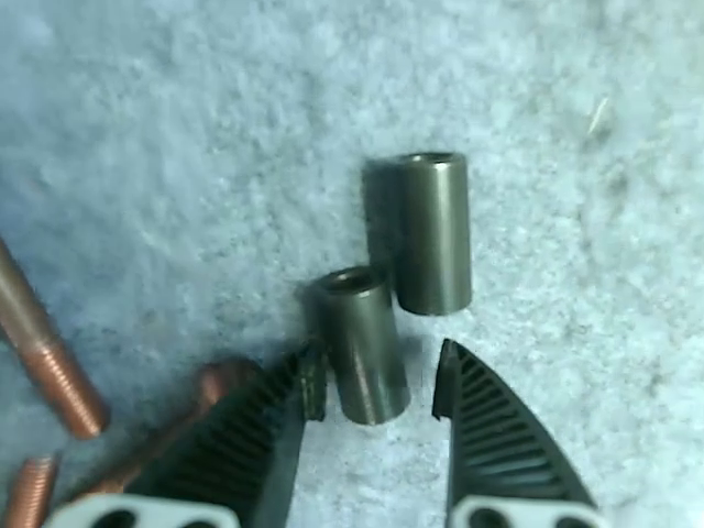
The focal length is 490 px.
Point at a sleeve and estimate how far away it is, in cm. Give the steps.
Pixel: (362, 347)
Opposite edges: (343, 269), (371, 425)
Apparent span = √((371 − 343)² + (425 − 269)²) = 158 px
Real span ≈ 3.8 cm
Depth = focal length × real span ÷ apparent span = 490 × 3.8 ÷ 158 = 11.8 cm
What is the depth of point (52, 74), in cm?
10.4
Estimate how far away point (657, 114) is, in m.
0.118
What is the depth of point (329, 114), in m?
0.111
